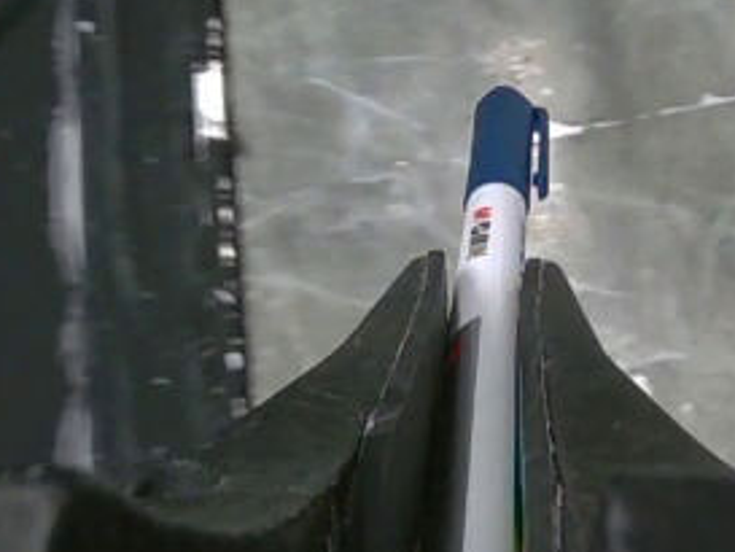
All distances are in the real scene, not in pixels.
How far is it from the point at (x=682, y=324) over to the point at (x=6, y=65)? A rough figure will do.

28 cm.

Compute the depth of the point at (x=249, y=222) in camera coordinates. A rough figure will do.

39 cm.

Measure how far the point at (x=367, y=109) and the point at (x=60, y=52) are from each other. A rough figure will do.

13 cm.

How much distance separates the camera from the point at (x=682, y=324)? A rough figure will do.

32 cm.

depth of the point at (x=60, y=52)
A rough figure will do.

43 cm.

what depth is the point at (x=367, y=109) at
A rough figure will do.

37 cm.

